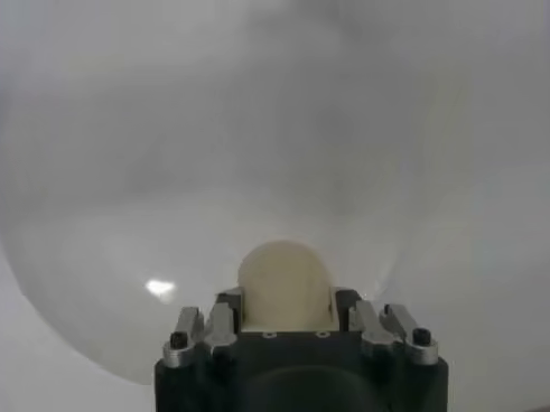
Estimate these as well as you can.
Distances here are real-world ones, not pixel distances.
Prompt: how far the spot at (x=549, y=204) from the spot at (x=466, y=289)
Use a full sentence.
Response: Taking depth into account, the spot at (x=549, y=204) and the spot at (x=466, y=289) are 0.117 m apart.

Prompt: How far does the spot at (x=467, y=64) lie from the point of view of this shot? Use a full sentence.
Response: The camera sees the spot at (x=467, y=64) at a depth of 0.331 m.

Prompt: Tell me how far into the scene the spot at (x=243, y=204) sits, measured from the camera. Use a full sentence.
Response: The image puts the spot at (x=243, y=204) at a depth of 0.305 m.

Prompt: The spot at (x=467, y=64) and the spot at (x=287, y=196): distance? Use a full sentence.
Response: The spot at (x=467, y=64) and the spot at (x=287, y=196) are 0.202 m apart.

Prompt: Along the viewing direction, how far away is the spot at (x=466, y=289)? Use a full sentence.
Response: The distance from the camera to the spot at (x=466, y=289) is 0.355 m.

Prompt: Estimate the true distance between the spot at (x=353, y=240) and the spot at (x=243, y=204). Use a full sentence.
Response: Between the spot at (x=353, y=240) and the spot at (x=243, y=204), the distance is 0.098 m.

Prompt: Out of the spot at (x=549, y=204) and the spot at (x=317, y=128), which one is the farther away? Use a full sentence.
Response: Checking the spot at (x=549, y=204) against the spot at (x=317, y=128), the farther from the camera turns out to be the spot at (x=549, y=204).

